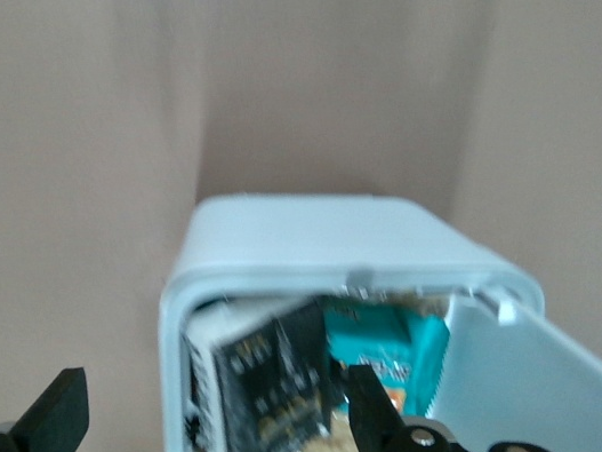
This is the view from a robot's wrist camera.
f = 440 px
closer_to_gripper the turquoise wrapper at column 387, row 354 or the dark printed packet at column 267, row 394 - The dark printed packet
